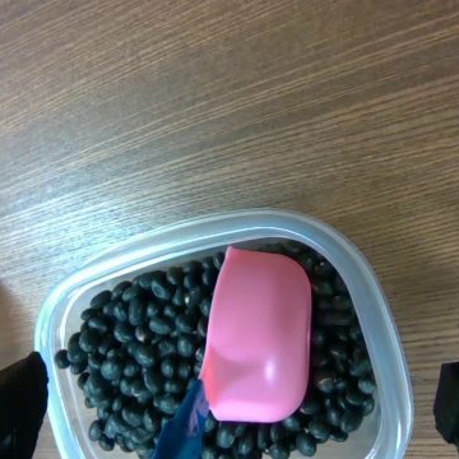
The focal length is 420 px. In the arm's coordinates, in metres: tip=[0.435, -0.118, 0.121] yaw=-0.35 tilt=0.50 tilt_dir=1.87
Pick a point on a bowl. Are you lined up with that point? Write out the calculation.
Bowl: pixel (191, 240)
Spot straight below the gripper: (309, 307)
Offset right in the image ≈ -0.047 m
Offset up in the image ≈ 0.027 m
Image right, in the arm's axes = (cos(yaw), sin(yaw)) = (cos(-0.35), sin(-0.35)) = (0.939, -0.343)
Image up, in the arm's axes = (-sin(yaw), cos(yaw)) = (0.343, 0.939)
Move = offset right × image right + offset up × image up = -0.047 × (0.939, -0.343) + 0.027 × (0.343, 0.939) = (-0.035, 0.041) m
New position = tip + move = (0.435, -0.118) + (-0.035, 0.041) = (0.400, -0.077) m
Length of the move = √((-0.035)² + 0.041²) = 0.054 m
Lined up (within 0.02 m)? 0.054 ≥ 0.02, so no
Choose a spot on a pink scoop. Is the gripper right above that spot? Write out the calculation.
Pink scoop: pixel (256, 352)
Spot straight below the gripper: (309, 307)
Offset right in the image ≈ -0.016 m
Offset up in the image ≈ -0.013 m
Image right, in the arm's axes = (cos(yaw), sin(yaw)) = (cos(-0.35), sin(-0.35)) = (0.939, -0.343)
Image up, in the arm's axes = (-sin(yaw), cos(yaw)) = (0.343, 0.939)
Move = offset right × image right + offset up × image up = -0.016 × (0.939, -0.343) + (-0.013) × (0.343, 0.939) = (-0.019, -0.007) m
New position = tip + move = (0.435, -0.118) + (-0.019, -0.007) = (0.416, -0.125) m
Length of the move = √((-0.019)² + (-0.007)²) = 0.02025 m
Lined up (within 0.02 m)? 0.02025 ≥ 0.02, so no
